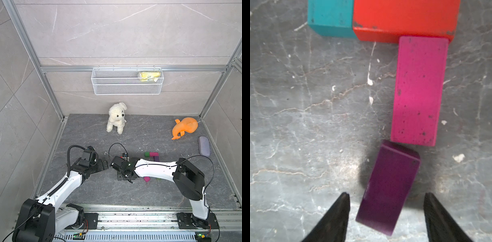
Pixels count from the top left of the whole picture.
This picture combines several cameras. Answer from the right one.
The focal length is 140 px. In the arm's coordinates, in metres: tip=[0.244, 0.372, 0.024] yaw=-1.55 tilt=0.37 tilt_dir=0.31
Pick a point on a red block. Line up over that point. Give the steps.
Red block: at (405, 18)
Going straight down, the gripper lands at: (389, 198)
Offset right in the image ≈ 0.008 m
Offset up in the image ≈ 0.105 m
Image right, in the arm's axes = (cos(yaw), sin(yaw)) = (cos(-1.55), sin(-1.55)) = (0.021, -1.000)
Image up, in the arm's axes = (-sin(yaw), cos(yaw)) = (1.000, 0.021)
Move = offset right × image right + offset up × image up = 0.008 × (0.021, -1.000) + 0.105 × (1.000, 0.021) = (0.105, -0.006) m
New position = tip + move = (0.244, 0.372) + (0.105, -0.006) = (0.349, 0.366) m
Distance to move = √(0.105² + (-0.006)²) = 0.105 m
Lined up before the move (within 0.02 m)? 0.105 ≥ 0.02, so no
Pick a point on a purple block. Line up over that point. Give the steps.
Purple block: at (388, 186)
Going straight down, the gripper lands at: (389, 198)
Offset right in the image ≈ -0.001 m
Offset up in the image ≈ 0.009 m
Image right, in the arm's axes = (cos(yaw), sin(yaw)) = (cos(-1.55), sin(-1.55)) = (0.021, -1.000)
Image up, in the arm's axes = (-sin(yaw), cos(yaw)) = (1.000, 0.021)
Move = offset right × image right + offset up × image up = -0.001 × (0.021, -1.000) + 0.009 × (1.000, 0.021) = (0.009, 0.001) m
New position = tip + move = (0.244, 0.372) + (0.009, 0.001) = (0.253, 0.373) m
Distance to move = √(0.009² + 0.001²) = 0.009 m
Lined up before the move (within 0.02 m)? 0.009 < 0.02, so yes
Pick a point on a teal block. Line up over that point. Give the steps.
Teal block: at (329, 16)
Going straight down, the gripper lands at: (389, 198)
Offset right in the image ≈ -0.037 m
Offset up in the image ≈ 0.109 m
Image right, in the arm's axes = (cos(yaw), sin(yaw)) = (cos(-1.55), sin(-1.55)) = (0.021, -1.000)
Image up, in the arm's axes = (-sin(yaw), cos(yaw)) = (1.000, 0.021)
Move = offset right × image right + offset up × image up = -0.037 × (0.021, -1.000) + 0.109 × (1.000, 0.021) = (0.108, 0.039) m
New position = tip + move = (0.244, 0.372) + (0.108, 0.039) = (0.352, 0.411) m
Distance to move = √(0.108² + 0.039²) = 0.115 m
Lined up before the move (within 0.02 m)? 0.115 ≥ 0.02, so no
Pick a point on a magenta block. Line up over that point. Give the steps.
Magenta block: at (417, 89)
Going straight down, the gripper lands at: (389, 198)
Offset right in the image ≈ 0.016 m
Offset up in the image ≈ 0.070 m
Image right, in the arm's axes = (cos(yaw), sin(yaw)) = (cos(-1.55), sin(-1.55)) = (0.021, -1.000)
Image up, in the arm's axes = (-sin(yaw), cos(yaw)) = (1.000, 0.021)
Move = offset right × image right + offset up × image up = 0.016 × (0.021, -1.000) + 0.070 × (1.000, 0.021) = (0.070, -0.015) m
New position = tip + move = (0.244, 0.372) + (0.070, -0.015) = (0.314, 0.357) m
Distance to move = √(0.070² + (-0.015)²) = 0.072 m
Lined up before the move (within 0.02 m)? 0.072 ≥ 0.02, so no
